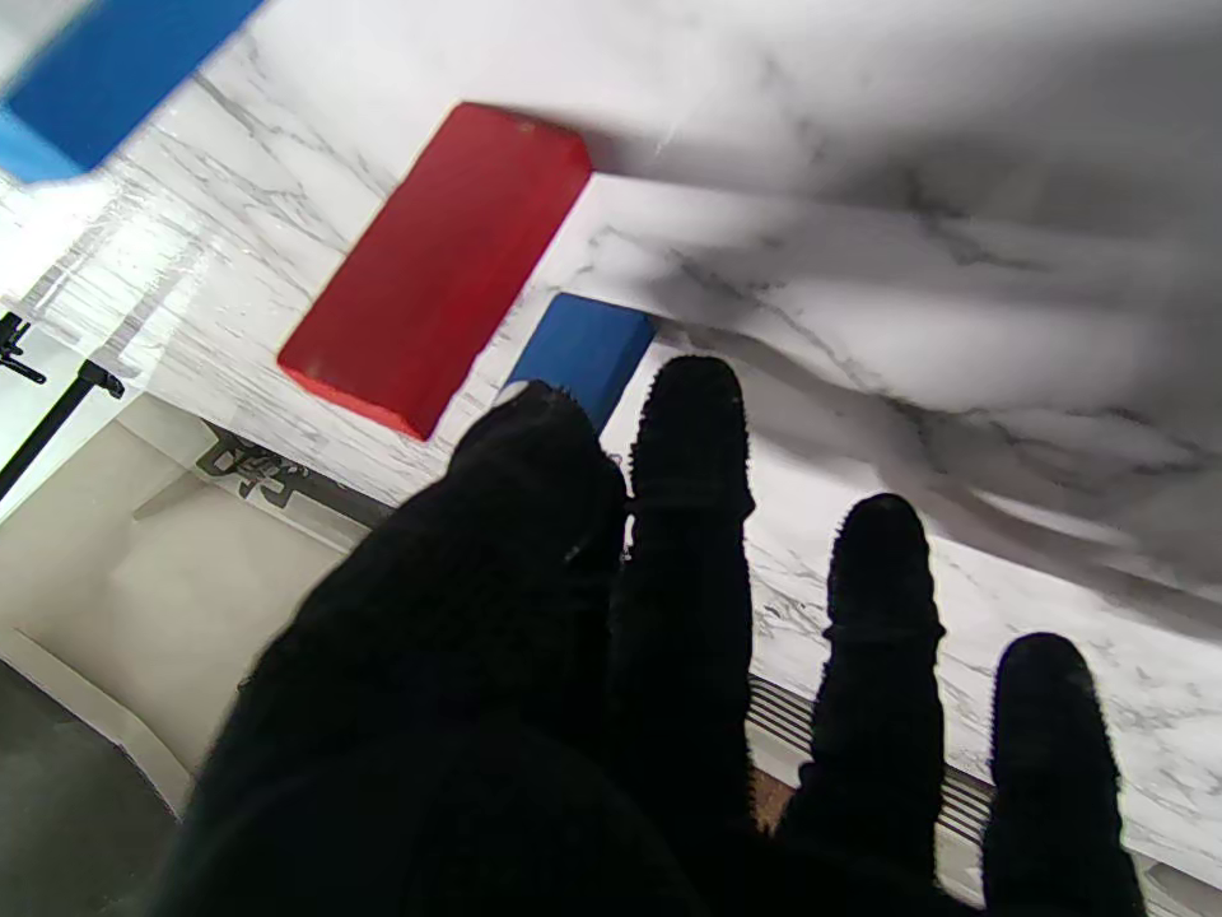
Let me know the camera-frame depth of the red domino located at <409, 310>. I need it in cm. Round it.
8
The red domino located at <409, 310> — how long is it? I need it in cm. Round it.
4
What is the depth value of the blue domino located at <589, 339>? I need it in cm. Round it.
12
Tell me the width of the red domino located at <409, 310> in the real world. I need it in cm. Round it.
2
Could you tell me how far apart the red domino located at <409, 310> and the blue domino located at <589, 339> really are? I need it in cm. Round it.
4
